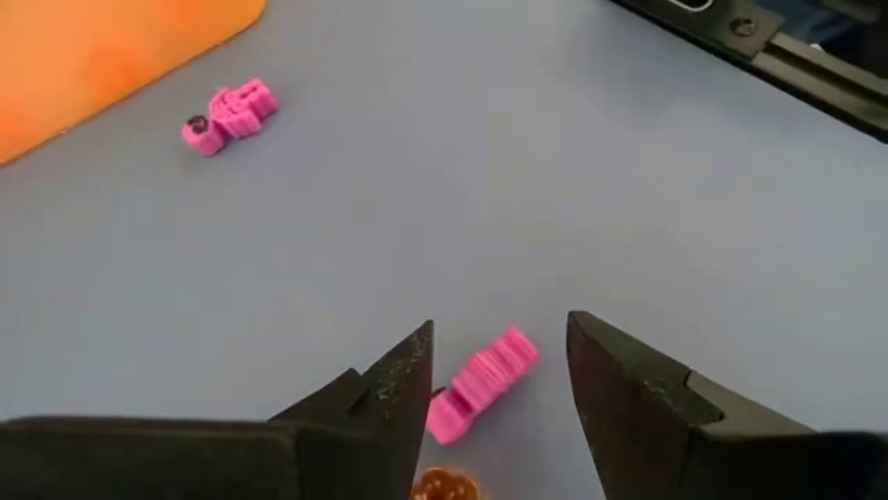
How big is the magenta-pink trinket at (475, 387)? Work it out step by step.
True size ≈ 3.5 cm
Opposite edges: (430, 432), (526, 338)
Apparent size = √((526 − 430)² + (432 − 338)²) = 134 px
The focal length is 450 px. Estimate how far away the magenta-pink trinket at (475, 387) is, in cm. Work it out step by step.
Depth = focal length × true size ÷ apparent size = 450 × 3.5 ÷ 134 = 11.8 cm
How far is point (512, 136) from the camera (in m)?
0.159
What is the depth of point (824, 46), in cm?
15.7
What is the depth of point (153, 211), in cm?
16.4
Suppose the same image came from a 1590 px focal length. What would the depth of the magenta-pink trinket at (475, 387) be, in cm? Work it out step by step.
Depth = focal length × true size ÷ apparent size = 1590 × 3.5 ÷ 134 = 41.5 cm
